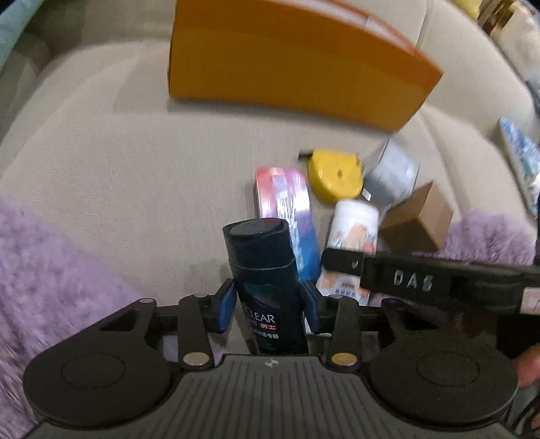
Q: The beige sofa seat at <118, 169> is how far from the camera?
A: 0.192 meters.
